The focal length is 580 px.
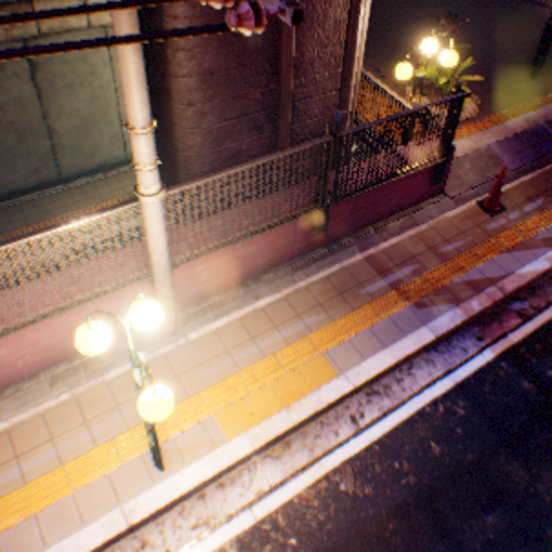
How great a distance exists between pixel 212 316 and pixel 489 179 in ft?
17.9

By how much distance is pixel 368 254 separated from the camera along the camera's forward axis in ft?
28.7

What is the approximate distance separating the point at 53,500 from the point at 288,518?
2341 millimetres

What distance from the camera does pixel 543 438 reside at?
23.3ft

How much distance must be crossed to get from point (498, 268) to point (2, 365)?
6570 mm

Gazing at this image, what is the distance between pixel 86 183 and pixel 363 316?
1323 centimetres

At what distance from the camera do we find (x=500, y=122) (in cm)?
1085

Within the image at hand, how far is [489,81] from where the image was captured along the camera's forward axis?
39.2 ft

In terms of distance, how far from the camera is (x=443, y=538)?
253 inches

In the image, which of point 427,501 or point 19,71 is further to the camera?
point 19,71

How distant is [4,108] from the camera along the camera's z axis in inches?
630

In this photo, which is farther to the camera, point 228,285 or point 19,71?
point 19,71

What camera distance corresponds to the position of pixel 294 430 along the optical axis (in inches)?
282

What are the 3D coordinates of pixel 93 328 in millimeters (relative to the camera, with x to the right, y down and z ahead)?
(-1465, 391, 5238)

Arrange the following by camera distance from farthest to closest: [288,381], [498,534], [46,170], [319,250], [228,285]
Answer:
[46,170]
[319,250]
[228,285]
[288,381]
[498,534]

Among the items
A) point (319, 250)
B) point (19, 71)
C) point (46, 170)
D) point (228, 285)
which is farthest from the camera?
point (46, 170)

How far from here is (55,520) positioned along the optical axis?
644 cm

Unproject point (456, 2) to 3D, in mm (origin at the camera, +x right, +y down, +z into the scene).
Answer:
(4963, -7539, 14664)

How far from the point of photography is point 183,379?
24.3ft

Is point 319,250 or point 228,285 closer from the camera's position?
point 228,285

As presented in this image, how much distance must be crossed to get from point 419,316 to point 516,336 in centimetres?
145

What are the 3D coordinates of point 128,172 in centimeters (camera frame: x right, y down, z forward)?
(-457, -342, 1912)

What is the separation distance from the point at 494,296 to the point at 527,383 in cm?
131
